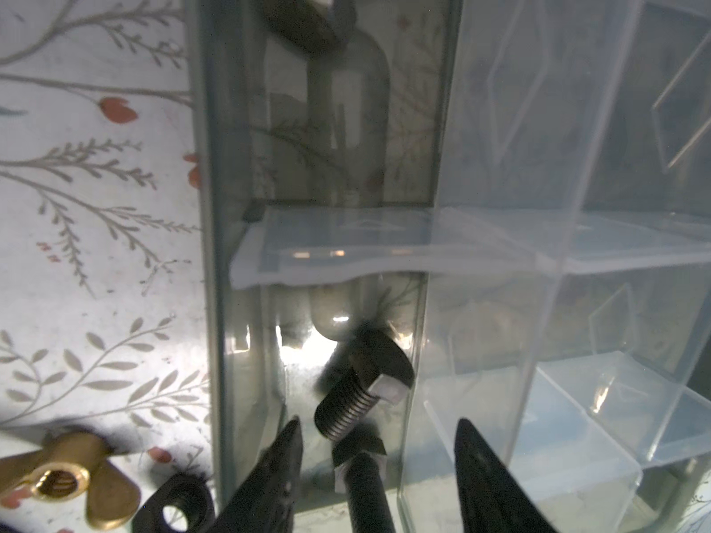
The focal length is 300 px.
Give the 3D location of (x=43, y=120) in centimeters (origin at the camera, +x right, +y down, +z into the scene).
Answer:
(-8.0, -3.5, 8.4)

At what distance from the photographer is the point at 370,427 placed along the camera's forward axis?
0.461 feet

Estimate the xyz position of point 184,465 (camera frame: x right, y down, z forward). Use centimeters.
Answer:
(-6.9, 7.6, 12.8)

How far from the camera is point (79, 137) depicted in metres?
0.086

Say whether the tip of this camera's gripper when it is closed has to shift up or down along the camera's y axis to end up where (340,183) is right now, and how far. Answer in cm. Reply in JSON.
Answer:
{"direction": "up", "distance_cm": 7.7}

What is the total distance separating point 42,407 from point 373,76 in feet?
0.490

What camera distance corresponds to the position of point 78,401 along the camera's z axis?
0.110 meters

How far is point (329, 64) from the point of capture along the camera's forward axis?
9.0 cm

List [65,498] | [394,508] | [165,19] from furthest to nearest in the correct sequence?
[394,508] → [65,498] → [165,19]

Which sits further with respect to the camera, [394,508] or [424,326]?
[394,508]

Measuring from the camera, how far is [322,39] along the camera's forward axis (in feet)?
0.256

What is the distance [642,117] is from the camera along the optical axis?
0.386 ft

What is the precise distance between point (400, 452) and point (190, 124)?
0.157 m

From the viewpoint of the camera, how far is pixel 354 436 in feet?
0.440

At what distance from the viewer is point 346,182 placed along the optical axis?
0.335 feet

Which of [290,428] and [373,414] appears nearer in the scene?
[290,428]

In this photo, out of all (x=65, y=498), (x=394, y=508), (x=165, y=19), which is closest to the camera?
(x=165, y=19)

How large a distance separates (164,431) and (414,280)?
0.366 ft

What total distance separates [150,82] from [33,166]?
0.037 meters

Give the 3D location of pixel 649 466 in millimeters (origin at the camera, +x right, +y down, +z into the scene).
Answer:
(104, 66, 98)

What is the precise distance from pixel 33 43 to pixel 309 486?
0.566 feet

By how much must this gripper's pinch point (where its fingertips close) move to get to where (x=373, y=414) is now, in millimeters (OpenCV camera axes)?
(3, 13, 45)

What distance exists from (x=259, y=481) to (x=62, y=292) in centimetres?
8.2

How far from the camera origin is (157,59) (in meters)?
0.084

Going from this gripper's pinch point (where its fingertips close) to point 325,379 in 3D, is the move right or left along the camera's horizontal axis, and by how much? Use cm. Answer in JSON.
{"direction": "left", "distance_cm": 1.9}

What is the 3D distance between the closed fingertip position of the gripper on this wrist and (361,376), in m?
0.019

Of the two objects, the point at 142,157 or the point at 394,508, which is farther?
the point at 394,508
